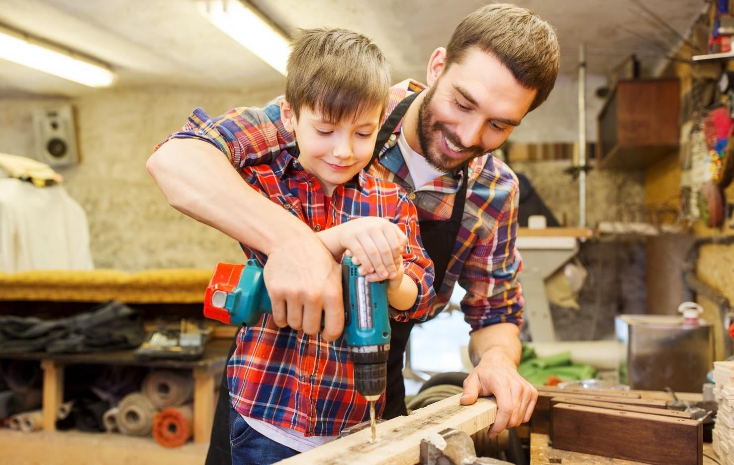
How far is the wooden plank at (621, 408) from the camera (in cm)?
134.2
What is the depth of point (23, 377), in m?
4.137
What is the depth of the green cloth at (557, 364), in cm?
286.5
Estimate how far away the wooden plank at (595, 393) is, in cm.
160.6
